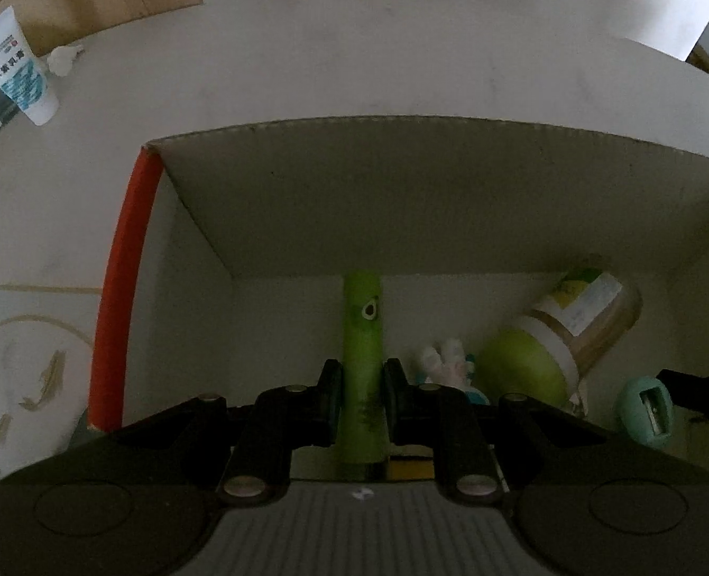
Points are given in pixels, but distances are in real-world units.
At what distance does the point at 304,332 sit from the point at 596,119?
273 mm

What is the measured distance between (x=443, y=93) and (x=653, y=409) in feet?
0.79

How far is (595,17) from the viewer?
779mm

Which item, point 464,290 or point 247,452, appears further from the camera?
point 464,290

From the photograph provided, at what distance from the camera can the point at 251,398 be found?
0.18m

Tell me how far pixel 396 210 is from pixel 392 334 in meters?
0.07

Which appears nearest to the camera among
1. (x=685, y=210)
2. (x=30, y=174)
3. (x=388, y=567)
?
(x=388, y=567)

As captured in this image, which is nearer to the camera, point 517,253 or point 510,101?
point 517,253

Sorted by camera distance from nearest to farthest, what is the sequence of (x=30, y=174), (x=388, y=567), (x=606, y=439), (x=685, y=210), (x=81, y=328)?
(x=388, y=567), (x=606, y=439), (x=685, y=210), (x=81, y=328), (x=30, y=174)

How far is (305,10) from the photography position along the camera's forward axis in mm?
299

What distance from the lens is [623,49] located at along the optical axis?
0.963 feet

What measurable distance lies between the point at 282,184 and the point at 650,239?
0.18 m

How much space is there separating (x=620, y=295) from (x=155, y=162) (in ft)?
0.65

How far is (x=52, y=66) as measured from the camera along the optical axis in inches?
10.93

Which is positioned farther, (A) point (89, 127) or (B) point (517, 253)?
(A) point (89, 127)

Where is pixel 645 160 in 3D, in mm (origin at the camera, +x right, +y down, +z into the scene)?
(108, -47, 112)

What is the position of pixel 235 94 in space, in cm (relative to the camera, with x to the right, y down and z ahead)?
(-8.9, -14.1, 25.8)

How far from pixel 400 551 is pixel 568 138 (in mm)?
124

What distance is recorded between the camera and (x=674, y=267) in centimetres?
18.7

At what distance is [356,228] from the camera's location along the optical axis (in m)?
0.16

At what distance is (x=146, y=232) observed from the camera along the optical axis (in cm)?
10.6

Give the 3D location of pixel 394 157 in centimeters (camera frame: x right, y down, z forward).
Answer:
(1.3, -4.2, 12.1)

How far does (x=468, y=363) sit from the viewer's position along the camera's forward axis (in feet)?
0.58
